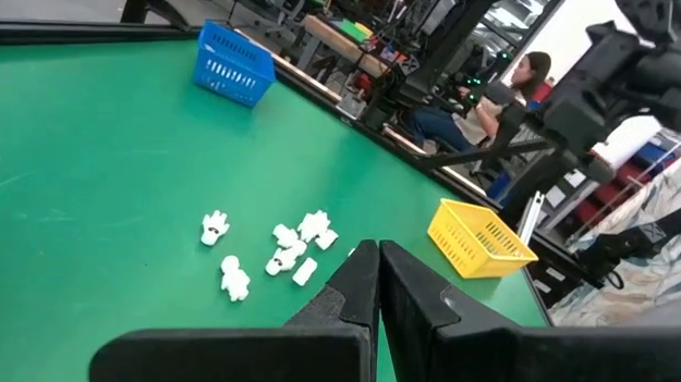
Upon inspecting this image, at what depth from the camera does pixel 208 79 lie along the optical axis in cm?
51.5

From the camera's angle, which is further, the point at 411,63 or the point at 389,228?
the point at 411,63

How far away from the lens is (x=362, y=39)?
229.8 centimetres

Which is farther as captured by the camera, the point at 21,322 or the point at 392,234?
the point at 392,234

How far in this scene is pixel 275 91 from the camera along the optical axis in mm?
684

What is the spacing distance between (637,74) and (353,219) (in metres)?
0.35

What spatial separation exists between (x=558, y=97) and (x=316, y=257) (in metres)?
0.33

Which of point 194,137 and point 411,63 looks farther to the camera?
point 411,63

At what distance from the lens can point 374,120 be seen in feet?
2.47

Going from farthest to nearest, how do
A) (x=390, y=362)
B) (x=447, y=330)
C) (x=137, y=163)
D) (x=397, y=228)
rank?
(x=397, y=228), (x=137, y=163), (x=390, y=362), (x=447, y=330)

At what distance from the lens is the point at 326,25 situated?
2.11 metres

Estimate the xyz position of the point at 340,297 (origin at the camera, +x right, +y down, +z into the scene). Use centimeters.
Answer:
(0.0, 2.1, 6.9)

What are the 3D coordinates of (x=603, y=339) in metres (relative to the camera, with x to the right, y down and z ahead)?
(0.026, 0.015, 0.034)

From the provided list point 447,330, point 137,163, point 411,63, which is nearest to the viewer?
point 447,330

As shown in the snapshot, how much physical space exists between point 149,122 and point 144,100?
4.6cm

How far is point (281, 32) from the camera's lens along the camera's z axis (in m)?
4.99

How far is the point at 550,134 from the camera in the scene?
41.9 cm

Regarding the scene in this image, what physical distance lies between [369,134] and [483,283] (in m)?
0.38

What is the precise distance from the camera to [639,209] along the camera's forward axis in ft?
7.34

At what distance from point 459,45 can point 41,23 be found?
608 mm

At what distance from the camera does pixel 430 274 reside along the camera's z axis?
0.08m

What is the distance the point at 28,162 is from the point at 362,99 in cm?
62.0

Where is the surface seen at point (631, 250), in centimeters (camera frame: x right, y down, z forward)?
(63.4, 13.1, 74.8)
